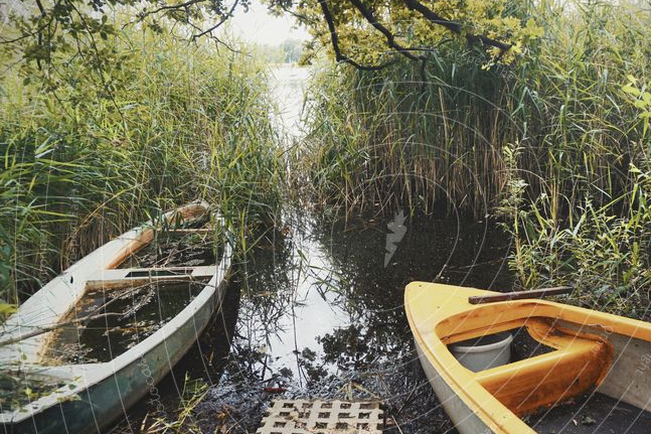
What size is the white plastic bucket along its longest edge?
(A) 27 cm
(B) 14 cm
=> A
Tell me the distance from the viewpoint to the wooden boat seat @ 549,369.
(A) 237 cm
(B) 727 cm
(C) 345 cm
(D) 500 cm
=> A
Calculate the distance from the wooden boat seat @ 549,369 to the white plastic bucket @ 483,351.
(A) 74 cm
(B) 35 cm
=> B
